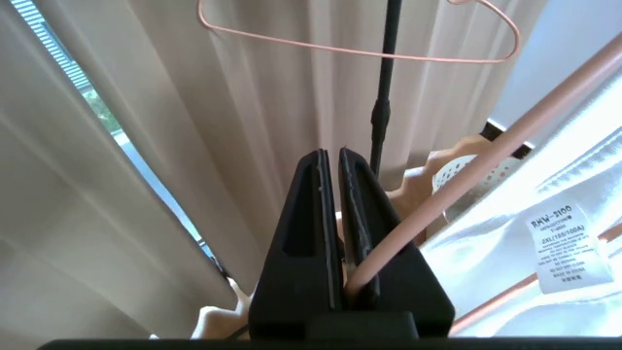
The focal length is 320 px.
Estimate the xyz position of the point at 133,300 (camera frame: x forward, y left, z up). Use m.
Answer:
(0.815, 0.453, -0.327)

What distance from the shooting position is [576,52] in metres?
0.940

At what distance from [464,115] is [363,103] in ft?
1.833

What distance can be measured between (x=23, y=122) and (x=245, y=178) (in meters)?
0.442

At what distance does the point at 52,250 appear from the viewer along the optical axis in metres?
0.591

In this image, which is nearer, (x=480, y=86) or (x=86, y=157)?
(x=86, y=157)

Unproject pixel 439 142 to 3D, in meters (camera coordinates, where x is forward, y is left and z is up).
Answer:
(1.237, -0.517, 0.129)

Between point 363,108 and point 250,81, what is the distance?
0.342 meters

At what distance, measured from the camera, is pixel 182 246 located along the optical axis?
32.00 inches

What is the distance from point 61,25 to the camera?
0.399 meters

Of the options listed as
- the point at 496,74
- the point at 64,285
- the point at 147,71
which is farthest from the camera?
the point at 496,74

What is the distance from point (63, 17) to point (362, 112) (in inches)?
25.13

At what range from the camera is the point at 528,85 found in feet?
3.598

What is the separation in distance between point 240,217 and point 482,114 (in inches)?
39.66

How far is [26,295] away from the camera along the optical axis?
0.618 metres

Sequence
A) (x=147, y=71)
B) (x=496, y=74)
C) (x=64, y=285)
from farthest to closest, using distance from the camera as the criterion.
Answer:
(x=496, y=74) → (x=64, y=285) → (x=147, y=71)

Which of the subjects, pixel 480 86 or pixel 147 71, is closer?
pixel 147 71

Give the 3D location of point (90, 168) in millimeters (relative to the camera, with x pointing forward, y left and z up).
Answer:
(549, 380, 11)

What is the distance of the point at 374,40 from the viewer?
0.696 metres

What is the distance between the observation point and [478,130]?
1.327 m

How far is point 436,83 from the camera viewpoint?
94.2cm

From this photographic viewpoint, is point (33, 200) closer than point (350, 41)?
Yes

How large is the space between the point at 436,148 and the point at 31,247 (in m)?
1.251
